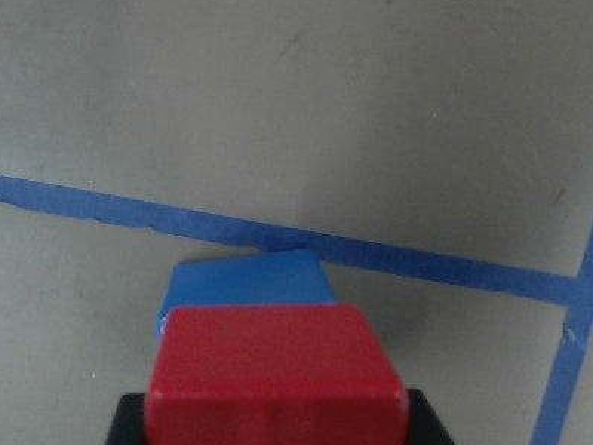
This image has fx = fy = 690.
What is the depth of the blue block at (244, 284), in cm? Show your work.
Physical span ≈ 5.0 cm
Edge pixels: (162, 303), (321, 268)
Span in pixels = sqrt((321 - 162)^2 + (303 - 268)^2) = 163 px
Depth = focal length * physical span / span in pixels = 690 * 5.0 / 163 = 21.2 cm
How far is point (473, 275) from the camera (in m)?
0.232
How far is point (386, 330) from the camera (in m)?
0.236
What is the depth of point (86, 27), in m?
0.220
